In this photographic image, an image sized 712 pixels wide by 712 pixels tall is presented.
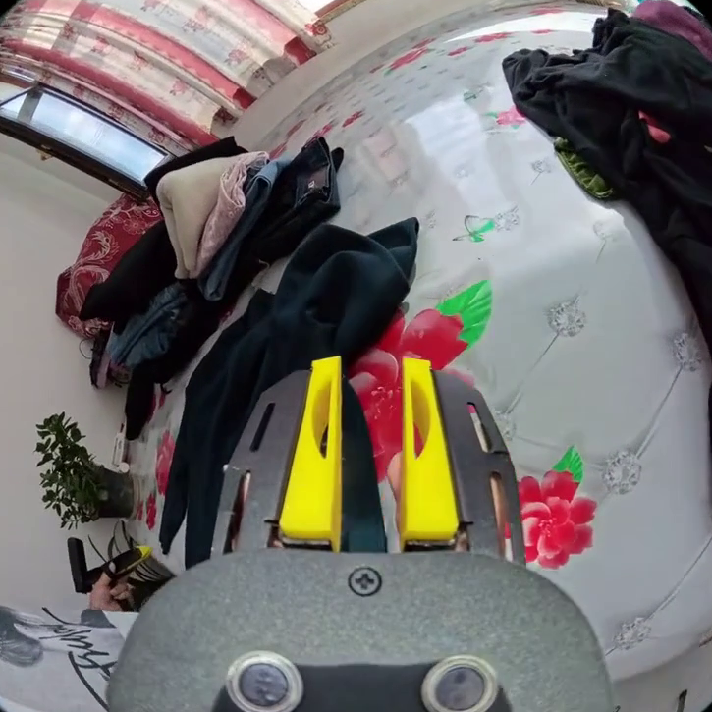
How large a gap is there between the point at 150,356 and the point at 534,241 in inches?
40.30

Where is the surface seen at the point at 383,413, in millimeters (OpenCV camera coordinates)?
(34, 70, 329)

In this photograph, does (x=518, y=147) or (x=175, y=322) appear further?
(x=175, y=322)

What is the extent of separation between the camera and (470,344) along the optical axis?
0.950 ft

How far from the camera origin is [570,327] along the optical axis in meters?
0.226

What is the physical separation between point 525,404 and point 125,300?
3.293 feet

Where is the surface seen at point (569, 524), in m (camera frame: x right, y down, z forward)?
(0.187, 0.145, 0.168)

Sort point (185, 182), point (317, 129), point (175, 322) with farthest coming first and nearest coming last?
point (317, 129) > point (175, 322) > point (185, 182)

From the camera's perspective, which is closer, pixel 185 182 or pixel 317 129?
pixel 185 182

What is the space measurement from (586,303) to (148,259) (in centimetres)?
102.1

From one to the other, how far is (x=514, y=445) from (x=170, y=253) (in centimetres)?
96.0

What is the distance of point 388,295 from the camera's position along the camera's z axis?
353 mm

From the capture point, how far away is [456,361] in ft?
0.961

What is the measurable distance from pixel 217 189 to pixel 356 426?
68.7cm

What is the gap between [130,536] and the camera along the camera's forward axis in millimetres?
882

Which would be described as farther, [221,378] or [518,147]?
[221,378]

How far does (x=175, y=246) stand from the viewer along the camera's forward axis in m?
0.640

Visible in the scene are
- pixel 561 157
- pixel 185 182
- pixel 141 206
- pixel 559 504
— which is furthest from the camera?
pixel 141 206

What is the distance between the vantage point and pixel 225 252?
24.24 inches

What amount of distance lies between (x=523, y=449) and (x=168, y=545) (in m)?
0.918

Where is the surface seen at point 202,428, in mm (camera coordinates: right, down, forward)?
(-371, 173, 590)

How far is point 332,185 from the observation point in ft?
1.876

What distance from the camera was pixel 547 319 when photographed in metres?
0.243
